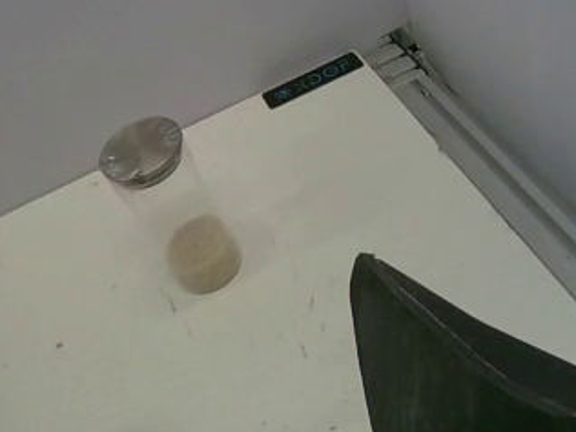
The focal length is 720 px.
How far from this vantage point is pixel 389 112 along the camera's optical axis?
0.715 metres

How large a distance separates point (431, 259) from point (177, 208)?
205 mm

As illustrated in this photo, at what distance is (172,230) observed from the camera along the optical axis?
1.852 feet

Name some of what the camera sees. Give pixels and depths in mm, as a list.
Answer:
- metal rail [553, 205]: 618 mm
- silver-lidded jar [170, 205]: 545 mm

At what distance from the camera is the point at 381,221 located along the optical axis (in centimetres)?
62.7

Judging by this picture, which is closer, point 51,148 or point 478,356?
point 478,356

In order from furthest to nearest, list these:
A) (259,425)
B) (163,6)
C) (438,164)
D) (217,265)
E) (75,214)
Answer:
(75,214), (163,6), (438,164), (217,265), (259,425)

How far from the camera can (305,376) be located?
54.6 centimetres

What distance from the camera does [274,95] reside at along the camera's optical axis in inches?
30.80

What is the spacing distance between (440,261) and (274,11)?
1.062ft

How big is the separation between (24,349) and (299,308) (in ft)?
0.857

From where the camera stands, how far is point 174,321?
0.613m

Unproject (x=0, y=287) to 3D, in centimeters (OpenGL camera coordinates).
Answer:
(-29.5, -7.3, -70.3)

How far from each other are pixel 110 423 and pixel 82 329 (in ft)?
0.349

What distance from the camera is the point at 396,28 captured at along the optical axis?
0.808 m

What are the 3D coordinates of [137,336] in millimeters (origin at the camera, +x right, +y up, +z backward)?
(-132, -105, -616)

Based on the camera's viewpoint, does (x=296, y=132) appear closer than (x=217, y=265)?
No

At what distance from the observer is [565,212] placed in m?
0.611
